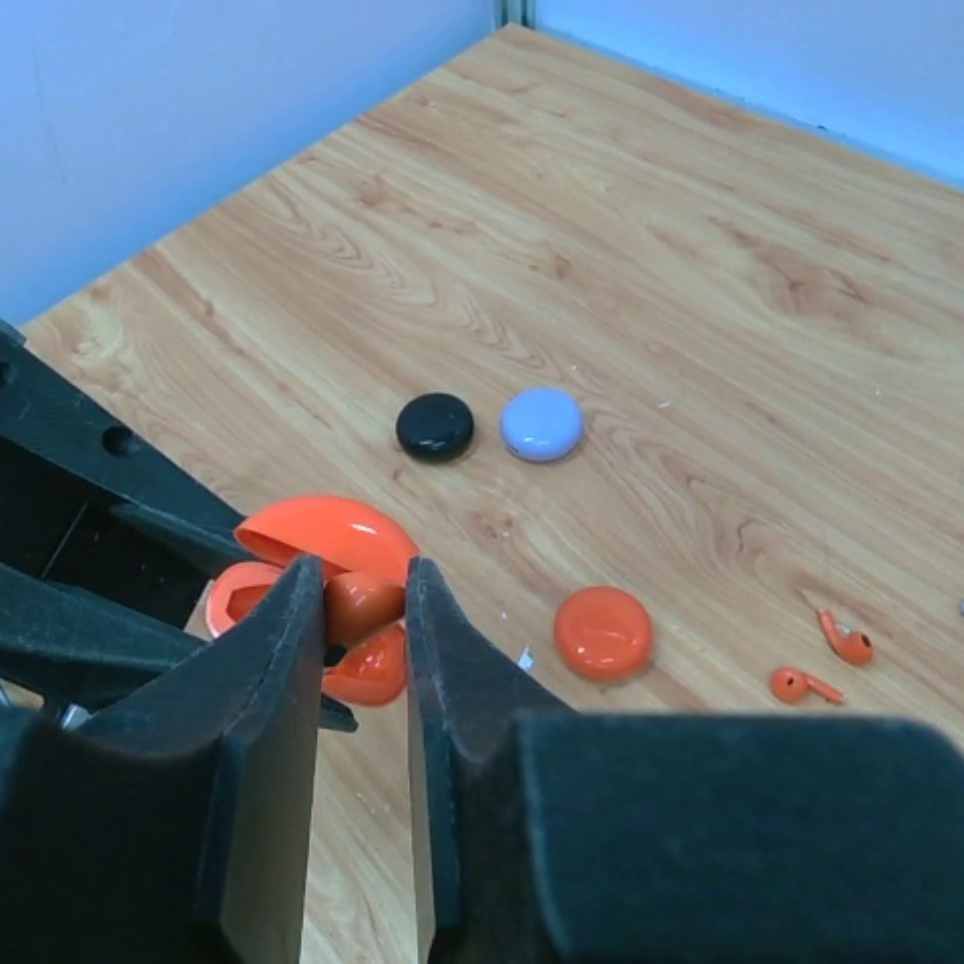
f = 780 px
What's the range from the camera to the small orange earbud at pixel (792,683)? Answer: 372 millimetres
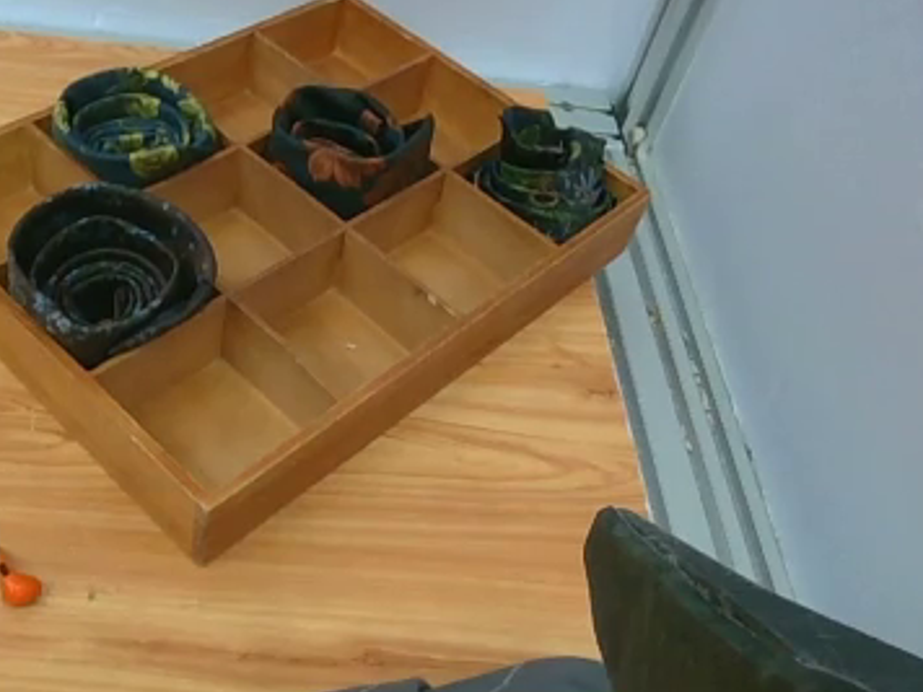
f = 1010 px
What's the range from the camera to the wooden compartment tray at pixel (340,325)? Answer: 554 millimetres
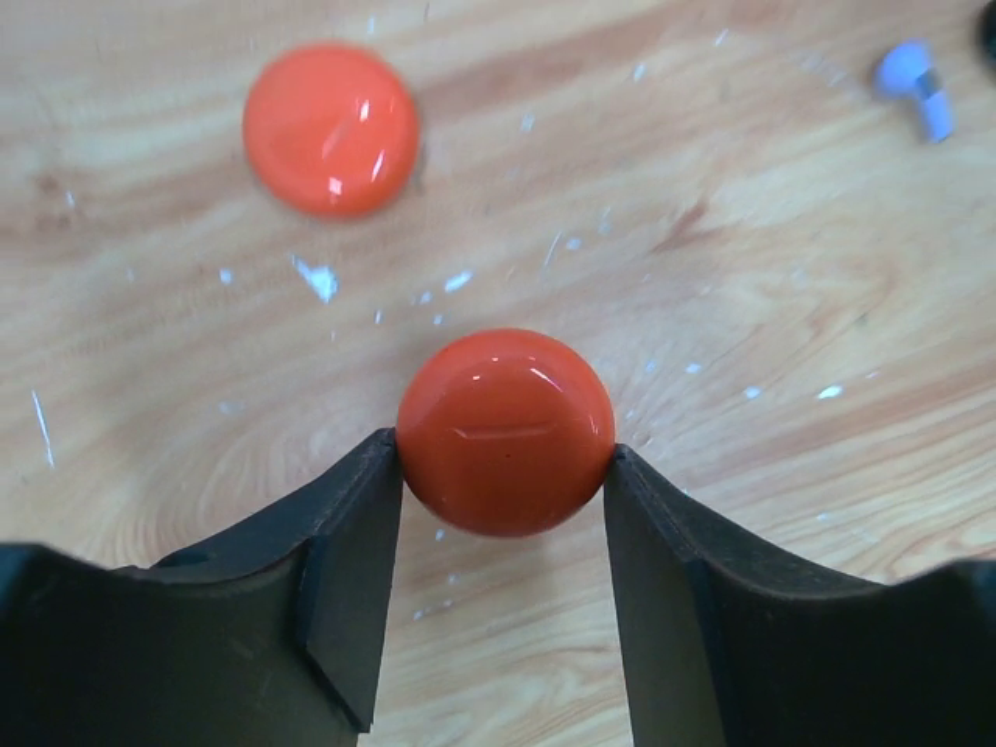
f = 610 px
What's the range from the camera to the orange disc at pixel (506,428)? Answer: 127 millimetres
